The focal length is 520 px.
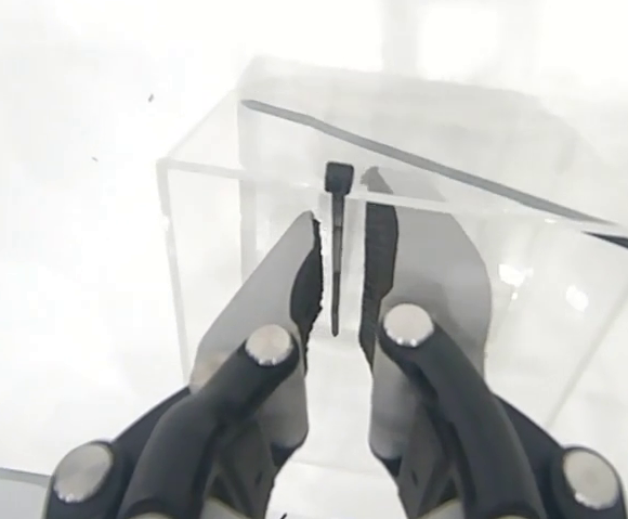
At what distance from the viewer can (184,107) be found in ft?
0.404

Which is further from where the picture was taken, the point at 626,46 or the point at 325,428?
the point at 325,428

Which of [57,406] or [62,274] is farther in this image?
[57,406]

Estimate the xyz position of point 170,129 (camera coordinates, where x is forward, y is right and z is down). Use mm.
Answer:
(128, -36, -35)

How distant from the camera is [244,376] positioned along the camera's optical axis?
74 millimetres

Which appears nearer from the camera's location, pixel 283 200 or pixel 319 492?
pixel 283 200

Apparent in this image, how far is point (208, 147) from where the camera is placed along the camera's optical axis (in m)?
0.121

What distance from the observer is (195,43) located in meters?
0.112

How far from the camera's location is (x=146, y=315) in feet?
0.575

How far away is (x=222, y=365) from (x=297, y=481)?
0.167m

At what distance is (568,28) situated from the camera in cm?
9.4

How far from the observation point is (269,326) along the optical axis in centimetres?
7.6

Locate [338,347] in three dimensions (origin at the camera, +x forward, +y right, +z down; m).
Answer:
(0.166, 0.010, 0.028)

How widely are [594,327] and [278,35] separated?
0.393 feet

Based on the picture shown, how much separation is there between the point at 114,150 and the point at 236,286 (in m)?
0.054

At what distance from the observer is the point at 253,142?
0.124m

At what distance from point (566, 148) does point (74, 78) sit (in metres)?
0.123
